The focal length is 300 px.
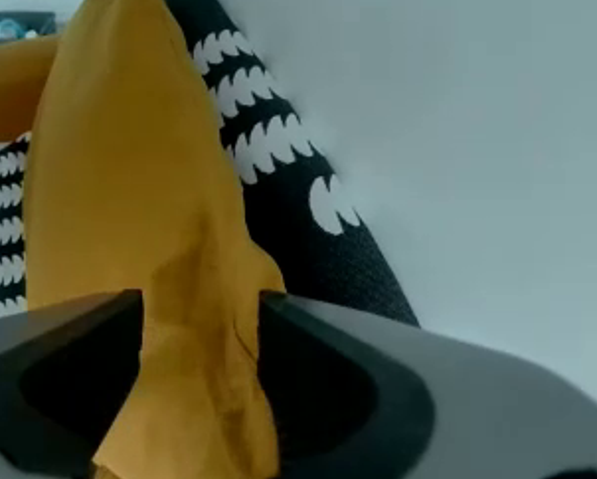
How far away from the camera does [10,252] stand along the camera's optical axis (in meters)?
0.324

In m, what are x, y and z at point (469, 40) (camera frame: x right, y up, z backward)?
(0.098, 0.094, -0.134)

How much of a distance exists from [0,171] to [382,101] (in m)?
0.579

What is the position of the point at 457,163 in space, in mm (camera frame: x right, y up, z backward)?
(96, 39, -174)

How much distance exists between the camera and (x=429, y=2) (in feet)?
0.447

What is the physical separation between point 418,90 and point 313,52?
0.099 meters

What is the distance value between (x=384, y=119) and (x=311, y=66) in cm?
8.2

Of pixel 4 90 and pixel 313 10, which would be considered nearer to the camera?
pixel 313 10

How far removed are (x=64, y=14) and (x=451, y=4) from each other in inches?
46.77

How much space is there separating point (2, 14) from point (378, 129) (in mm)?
1209

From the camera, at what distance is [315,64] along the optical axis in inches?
8.80

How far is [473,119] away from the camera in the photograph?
0.155 metres

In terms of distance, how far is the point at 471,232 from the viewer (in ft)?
0.606

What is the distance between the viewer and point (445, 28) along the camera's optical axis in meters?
0.139

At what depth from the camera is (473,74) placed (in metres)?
0.142

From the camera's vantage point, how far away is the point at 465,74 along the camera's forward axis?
0.145 metres

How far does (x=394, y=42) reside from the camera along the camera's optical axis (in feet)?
0.545

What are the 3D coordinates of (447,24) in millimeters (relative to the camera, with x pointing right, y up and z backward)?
(90, 107, -137)

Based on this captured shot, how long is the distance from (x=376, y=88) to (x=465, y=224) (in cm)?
10.4
